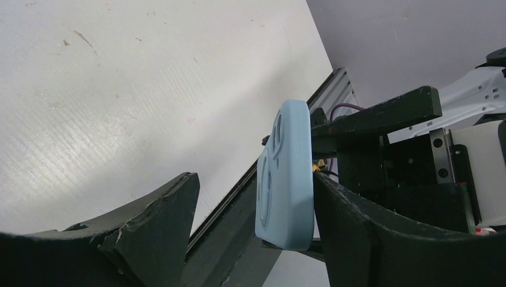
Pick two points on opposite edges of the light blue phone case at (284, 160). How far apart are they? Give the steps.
Real size ≈ 6.8 cm
Opposite edges: (284, 102), (284, 249)
Size in pixels = 249 - 102 = 147 px
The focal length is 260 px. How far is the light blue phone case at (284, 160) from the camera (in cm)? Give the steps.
Distance = focal length · real size / size in pixels = 260 · 6.8 / 147 = 12.0 cm
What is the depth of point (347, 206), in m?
0.092
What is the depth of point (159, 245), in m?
0.092
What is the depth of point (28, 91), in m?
0.209
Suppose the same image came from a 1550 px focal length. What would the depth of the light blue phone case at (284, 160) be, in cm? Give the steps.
Distance = focal length · real size / size in pixels = 1550 · 6.8 / 147 = 71.7 cm
